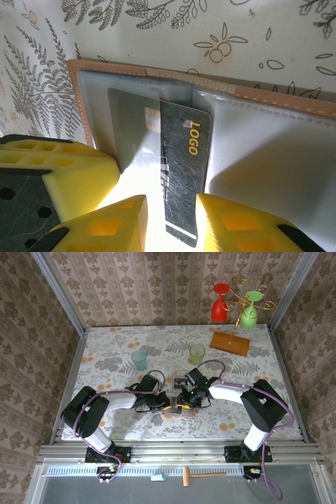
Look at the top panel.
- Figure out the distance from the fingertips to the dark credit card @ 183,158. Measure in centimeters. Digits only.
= 2
